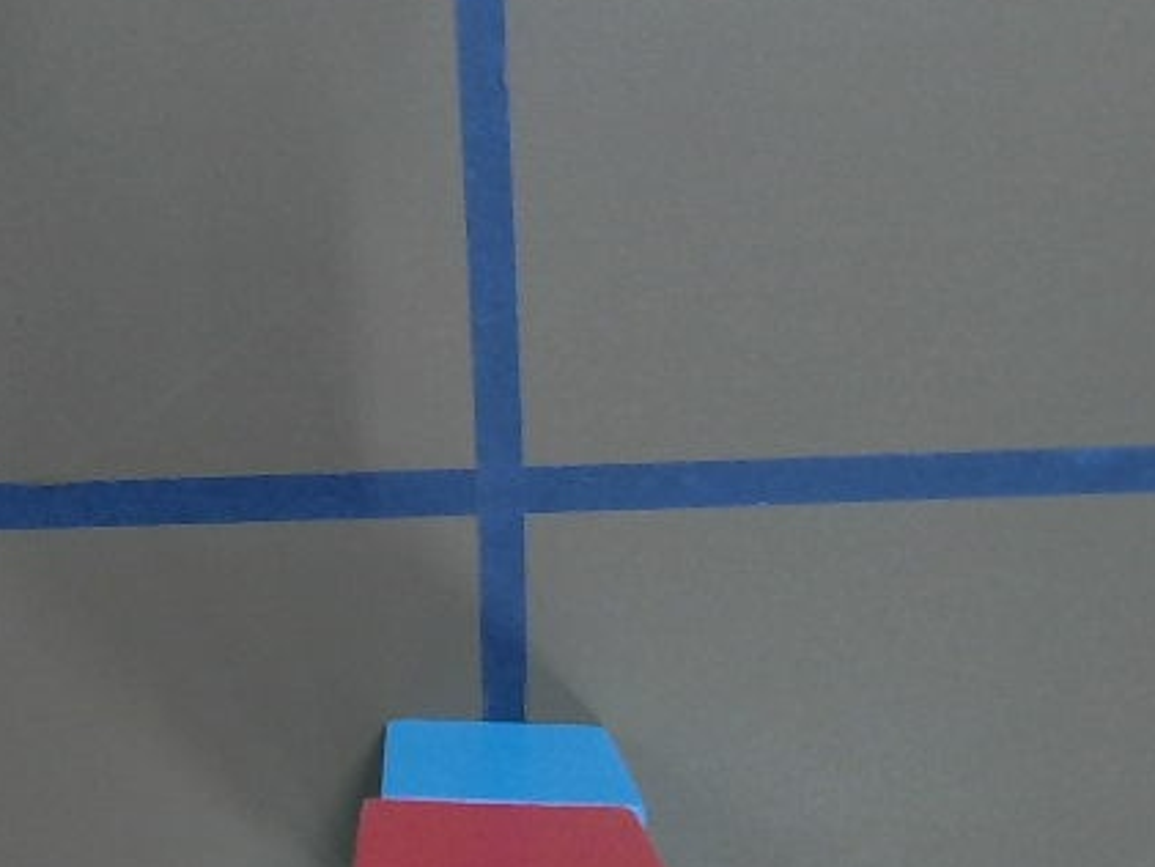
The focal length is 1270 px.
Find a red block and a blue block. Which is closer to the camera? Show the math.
Red block: pixel (432, 860), depth ≈ 20.8 cm
Blue block: pixel (437, 761), depth ≈ 25.0 cm
Compare the depths: 20.8 < 25.0
Closer: red block
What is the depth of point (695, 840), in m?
0.282
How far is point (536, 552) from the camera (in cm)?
27.2
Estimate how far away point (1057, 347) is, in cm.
26.7
